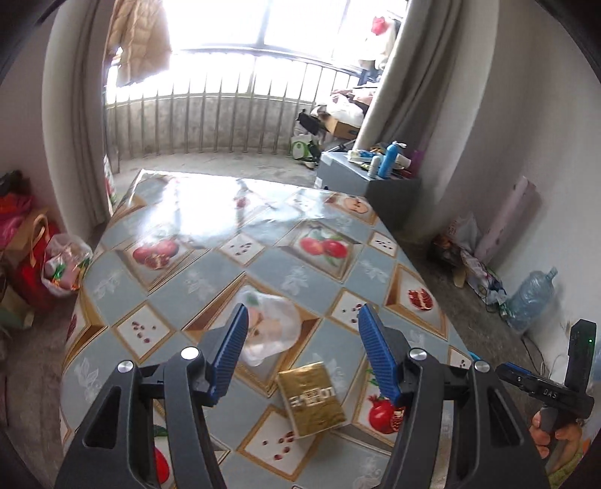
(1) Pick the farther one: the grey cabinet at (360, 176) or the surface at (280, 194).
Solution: grey cabinet at (360, 176)
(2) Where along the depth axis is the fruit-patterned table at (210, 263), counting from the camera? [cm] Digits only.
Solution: 33.5
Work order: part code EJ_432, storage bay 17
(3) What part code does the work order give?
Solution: EJ_432
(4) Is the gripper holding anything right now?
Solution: No, the gripper is open and isn't holding anything.
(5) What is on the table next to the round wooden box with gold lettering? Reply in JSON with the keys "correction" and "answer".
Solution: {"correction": "The box is not round or wooden; it is a rectangular, shiny gold box.", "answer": "a clear plastic container"}
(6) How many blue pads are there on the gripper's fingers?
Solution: There are two blue pads.
